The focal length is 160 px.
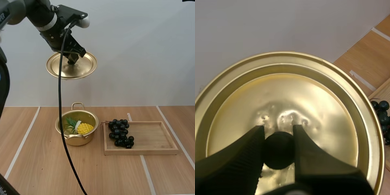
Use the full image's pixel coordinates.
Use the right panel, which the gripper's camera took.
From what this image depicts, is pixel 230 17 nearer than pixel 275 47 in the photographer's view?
Yes

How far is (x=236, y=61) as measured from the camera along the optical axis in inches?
9.84

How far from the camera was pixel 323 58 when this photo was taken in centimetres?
42.4

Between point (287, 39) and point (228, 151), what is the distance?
253 mm

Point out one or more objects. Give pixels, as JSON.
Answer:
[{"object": "gold lid", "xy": [327, 105]}]

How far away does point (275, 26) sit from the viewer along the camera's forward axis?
255 mm

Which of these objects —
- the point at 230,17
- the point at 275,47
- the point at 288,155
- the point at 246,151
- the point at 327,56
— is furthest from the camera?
the point at 327,56

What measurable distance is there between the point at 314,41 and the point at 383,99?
0.233 meters

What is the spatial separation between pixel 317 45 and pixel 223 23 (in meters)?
0.225

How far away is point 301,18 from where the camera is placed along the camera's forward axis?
0.914 feet

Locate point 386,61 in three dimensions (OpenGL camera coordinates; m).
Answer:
(0.273, 0.103, -0.446)

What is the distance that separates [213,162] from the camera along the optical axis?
2.64 inches

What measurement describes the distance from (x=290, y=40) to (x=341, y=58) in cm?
24.2

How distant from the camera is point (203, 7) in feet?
0.566

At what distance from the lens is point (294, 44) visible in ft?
1.029

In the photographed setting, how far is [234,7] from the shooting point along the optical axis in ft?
0.634

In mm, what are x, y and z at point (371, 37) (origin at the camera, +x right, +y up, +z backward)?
(249, 191, -488)

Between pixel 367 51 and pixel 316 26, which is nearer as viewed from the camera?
pixel 316 26
